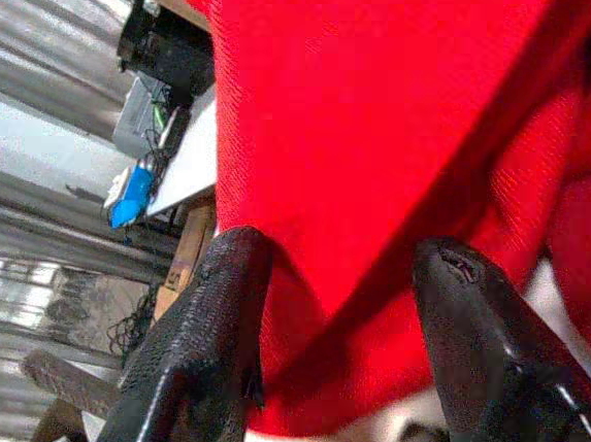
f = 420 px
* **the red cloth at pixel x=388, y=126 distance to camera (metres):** 0.094
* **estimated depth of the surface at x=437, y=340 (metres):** 0.082
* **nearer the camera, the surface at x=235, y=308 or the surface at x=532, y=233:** surface at x=235, y=308
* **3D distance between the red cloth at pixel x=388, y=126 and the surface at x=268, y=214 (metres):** 0.036
